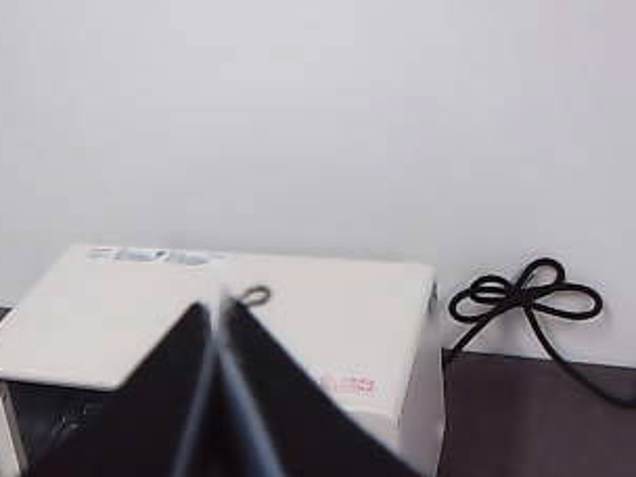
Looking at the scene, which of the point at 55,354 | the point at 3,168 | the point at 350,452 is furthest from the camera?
the point at 3,168

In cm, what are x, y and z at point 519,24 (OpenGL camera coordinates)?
(18.6, 19.9, -88.2)

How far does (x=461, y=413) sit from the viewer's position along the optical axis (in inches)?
38.53

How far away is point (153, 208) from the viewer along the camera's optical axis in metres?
1.072

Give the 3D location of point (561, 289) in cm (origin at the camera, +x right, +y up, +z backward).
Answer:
(24.4, -5.0, -99.7)

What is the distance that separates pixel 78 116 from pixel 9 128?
0.310 ft

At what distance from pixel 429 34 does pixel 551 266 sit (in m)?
0.271

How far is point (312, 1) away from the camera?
35.92 inches

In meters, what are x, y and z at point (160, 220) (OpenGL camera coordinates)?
(-0.182, 0.020, -1.078)

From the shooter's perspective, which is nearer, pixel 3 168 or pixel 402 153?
pixel 402 153

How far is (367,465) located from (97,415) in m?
0.028

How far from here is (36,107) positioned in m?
1.041

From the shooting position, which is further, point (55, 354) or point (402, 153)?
point (402, 153)

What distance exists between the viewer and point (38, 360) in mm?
754

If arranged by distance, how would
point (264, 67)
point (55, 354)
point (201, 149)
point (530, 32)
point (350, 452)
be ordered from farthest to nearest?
point (201, 149) > point (264, 67) > point (530, 32) > point (55, 354) > point (350, 452)

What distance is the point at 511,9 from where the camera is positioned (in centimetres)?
87.7

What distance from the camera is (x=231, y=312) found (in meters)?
0.137

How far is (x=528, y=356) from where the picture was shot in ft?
3.449

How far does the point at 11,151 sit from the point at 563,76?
617mm

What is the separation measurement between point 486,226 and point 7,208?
0.563 meters

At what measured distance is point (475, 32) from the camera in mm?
894

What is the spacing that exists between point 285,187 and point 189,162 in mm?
111

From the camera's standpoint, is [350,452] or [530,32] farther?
[530,32]
